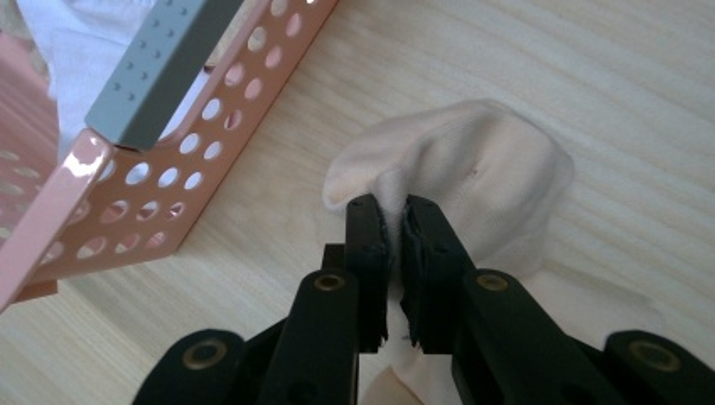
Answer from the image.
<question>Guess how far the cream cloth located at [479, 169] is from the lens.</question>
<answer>Estimated at 13.0 cm.</answer>
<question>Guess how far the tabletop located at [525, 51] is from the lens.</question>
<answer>Estimated at 14.9 cm.</answer>
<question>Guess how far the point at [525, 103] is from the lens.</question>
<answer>Estimated at 14.8 cm.</answer>
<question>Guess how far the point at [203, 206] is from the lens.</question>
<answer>Estimated at 17.0 cm.</answer>
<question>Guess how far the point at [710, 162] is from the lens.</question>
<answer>Estimated at 13.5 cm.</answer>
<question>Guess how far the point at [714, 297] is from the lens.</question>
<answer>Estimated at 13.2 cm.</answer>
